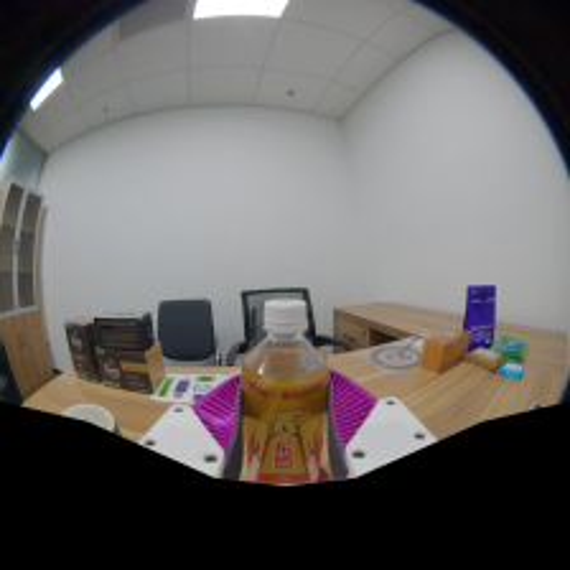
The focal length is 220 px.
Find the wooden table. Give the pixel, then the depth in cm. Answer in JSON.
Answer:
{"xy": [433, 400], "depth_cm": 29.9}

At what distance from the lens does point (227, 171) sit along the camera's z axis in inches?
60.14

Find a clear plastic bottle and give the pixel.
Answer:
(283,395)

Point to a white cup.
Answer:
(90, 418)

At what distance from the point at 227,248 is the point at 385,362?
1.34 meters

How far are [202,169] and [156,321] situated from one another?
1.21m

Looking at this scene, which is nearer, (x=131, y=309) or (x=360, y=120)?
(x=131, y=309)

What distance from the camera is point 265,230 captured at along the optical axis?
5.386ft

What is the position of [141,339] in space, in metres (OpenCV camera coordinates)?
(-0.285, 0.110, 0.358)

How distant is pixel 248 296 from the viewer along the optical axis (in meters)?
1.29

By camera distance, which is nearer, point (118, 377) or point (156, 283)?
point (118, 377)

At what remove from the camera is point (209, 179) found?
4.897ft

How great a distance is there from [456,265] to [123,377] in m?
1.40

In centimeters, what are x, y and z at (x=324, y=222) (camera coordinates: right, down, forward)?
(31.4, -50.5, 177.5)

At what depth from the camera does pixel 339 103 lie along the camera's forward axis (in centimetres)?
148.3

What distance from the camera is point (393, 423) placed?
0.07 metres

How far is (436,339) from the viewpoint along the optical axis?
41.5 cm

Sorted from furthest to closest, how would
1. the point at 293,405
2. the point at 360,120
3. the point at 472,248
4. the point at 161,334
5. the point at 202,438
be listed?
the point at 360,120, the point at 161,334, the point at 472,248, the point at 293,405, the point at 202,438

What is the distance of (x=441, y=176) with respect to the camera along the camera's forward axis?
89.1cm

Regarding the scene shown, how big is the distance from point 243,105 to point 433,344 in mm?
2210

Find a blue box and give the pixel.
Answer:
(479, 316)
